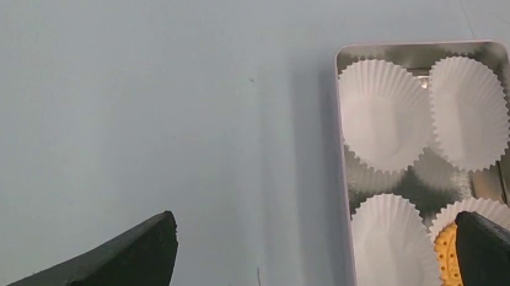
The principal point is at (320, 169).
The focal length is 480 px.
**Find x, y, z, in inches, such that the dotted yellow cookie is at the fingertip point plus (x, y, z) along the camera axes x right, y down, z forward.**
(3.2, 1.0, 6.0)

